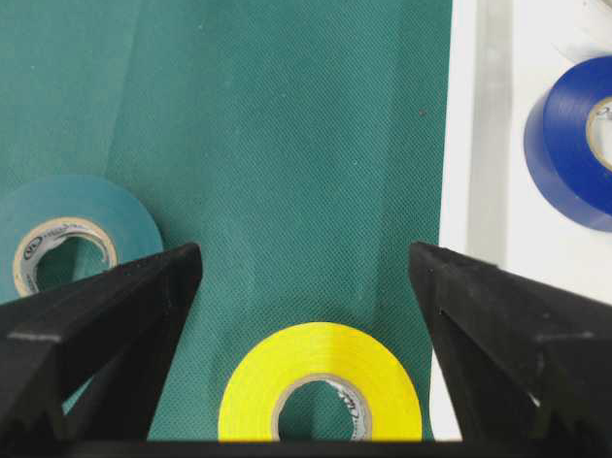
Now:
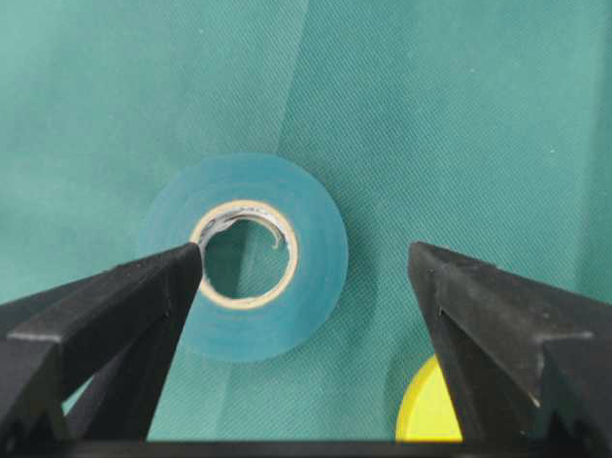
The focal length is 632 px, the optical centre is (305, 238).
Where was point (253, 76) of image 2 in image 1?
[82, 106]
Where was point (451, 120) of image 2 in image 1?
[265, 140]
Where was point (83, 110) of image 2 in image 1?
out of view
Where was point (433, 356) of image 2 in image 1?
[252, 350]
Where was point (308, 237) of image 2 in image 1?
[127, 247]
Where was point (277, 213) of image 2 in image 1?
[97, 228]
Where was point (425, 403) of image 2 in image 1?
[236, 390]
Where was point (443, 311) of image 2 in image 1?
on the gripper
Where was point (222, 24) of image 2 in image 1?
[53, 60]
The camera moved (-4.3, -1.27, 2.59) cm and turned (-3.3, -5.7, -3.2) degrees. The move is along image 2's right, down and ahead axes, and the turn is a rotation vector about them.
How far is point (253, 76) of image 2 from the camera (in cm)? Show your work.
Same point in image 1: (82, 106)
Lens distortion: small
Without the rotation = (82, 106) rotated by (3.3, 5.7, 3.2) degrees = (156, 62)
Shift in x = 156 - 253 = -97 px
Pixels from centre = 156 - 305 = -149 px
Depth = (focal length · move right - pixels from centre · move ahead) / shift = (632 · (-4.3) - (-149) · 2.59) / (-97) = (-2717.6 - (-385.91)) / (-97) = -2331.69 / (-97) = 24.0 cm
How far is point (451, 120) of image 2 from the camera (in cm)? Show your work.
Same point in image 1: (265, 140)
Lens distortion: small
Without the rotation = (265, 140) rotated by (3.3, 5.7, 3.2) degrees = (334, 102)
Shift in x = 334 - 451 = -117 px
Pixels from centre = 334 - 305 = 29 px
Depth = (focal length · move right - pixels from centre · move ahead) / shift = (632 · (-4.3) - 29 · 2.59) / (-117) = (-2717.6 - 75.11) / (-117) = -2792.71 / (-117) = 23.9 cm
